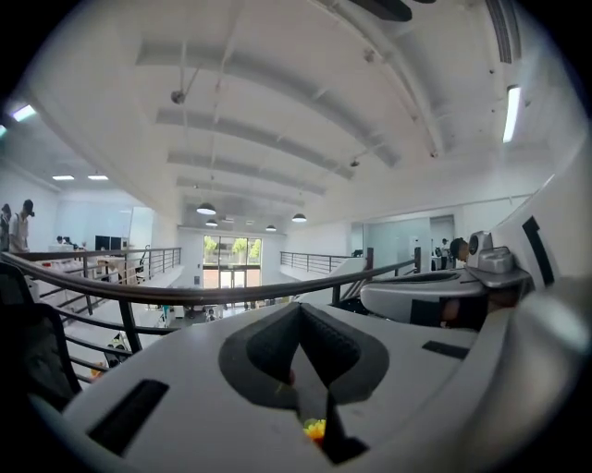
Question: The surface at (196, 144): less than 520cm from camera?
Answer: Yep.

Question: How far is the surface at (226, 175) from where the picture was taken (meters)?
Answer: The surface at (226, 175) sits about 4.067m away.

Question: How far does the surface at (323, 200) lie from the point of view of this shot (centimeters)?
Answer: The surface at (323, 200) sits about 551.6cm away.

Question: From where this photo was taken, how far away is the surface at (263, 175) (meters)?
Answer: Roughly 4.354m from the viewpoint.

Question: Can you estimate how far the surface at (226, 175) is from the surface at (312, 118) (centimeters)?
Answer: approx 314.9cm

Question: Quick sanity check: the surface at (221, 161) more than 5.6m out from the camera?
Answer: Nope.

